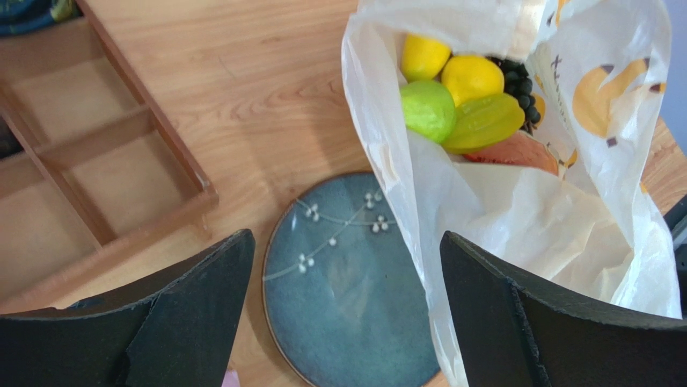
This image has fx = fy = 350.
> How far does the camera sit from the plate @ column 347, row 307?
I'd say 33.8 centimetres.
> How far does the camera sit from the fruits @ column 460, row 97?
I'd say 40.0 centimetres.
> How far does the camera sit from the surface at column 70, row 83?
I'd say 29.8 centimetres.
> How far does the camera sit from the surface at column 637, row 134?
I'd say 22.0 centimetres.
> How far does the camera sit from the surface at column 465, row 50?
I'd say 18.1 centimetres.
